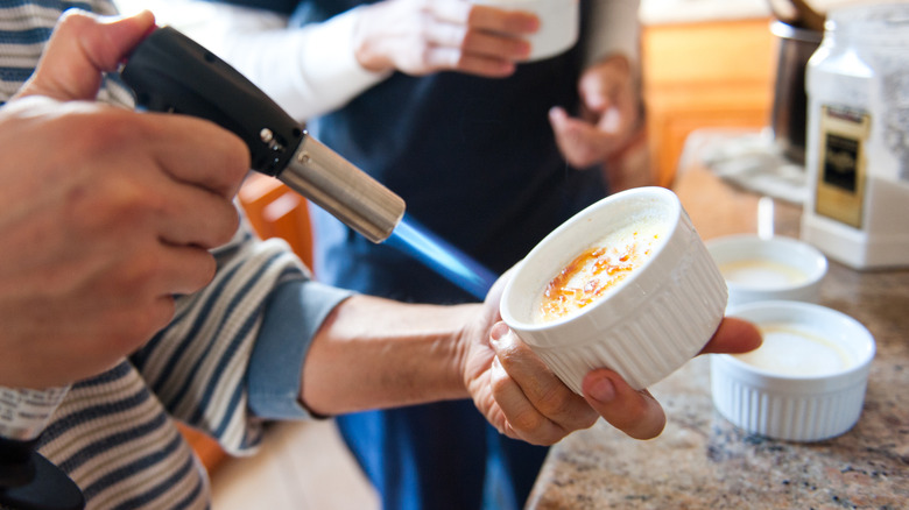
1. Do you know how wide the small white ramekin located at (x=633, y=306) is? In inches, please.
3.4
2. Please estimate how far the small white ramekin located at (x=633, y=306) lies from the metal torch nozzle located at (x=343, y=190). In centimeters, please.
12.9
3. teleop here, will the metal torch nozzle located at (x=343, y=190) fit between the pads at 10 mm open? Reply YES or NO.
NO
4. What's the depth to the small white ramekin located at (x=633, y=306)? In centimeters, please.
39.0
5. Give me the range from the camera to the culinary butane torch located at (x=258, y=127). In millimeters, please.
394
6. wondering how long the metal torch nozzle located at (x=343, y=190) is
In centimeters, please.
5.2
